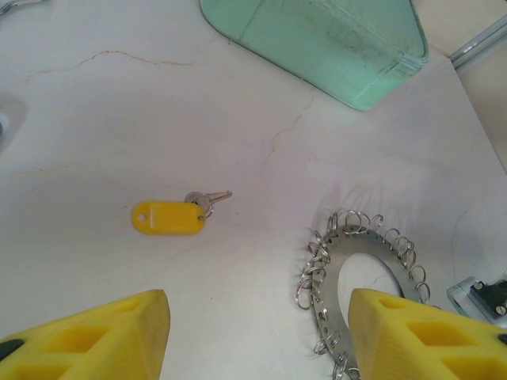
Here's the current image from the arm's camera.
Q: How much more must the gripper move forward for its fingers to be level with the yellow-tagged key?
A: 103mm
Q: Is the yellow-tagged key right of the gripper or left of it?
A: left
